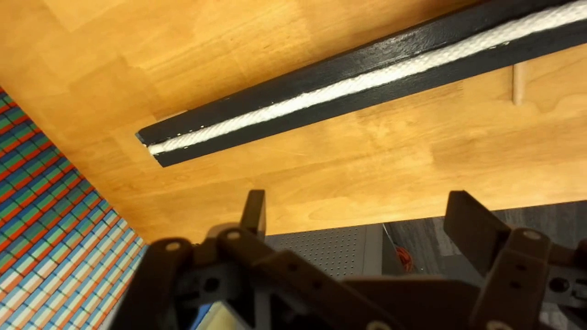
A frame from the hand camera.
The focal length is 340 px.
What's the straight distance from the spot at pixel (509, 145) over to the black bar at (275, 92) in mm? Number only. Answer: 314
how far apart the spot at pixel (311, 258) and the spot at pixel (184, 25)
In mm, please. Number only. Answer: 1126
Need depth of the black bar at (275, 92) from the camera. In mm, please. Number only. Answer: 406
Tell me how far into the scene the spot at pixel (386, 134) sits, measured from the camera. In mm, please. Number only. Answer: 474
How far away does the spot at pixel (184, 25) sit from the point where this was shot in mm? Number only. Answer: 441
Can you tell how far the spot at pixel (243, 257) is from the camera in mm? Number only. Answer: 102
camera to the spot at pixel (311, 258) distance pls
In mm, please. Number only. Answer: 1393
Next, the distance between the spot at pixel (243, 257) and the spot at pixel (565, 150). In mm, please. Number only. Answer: 491
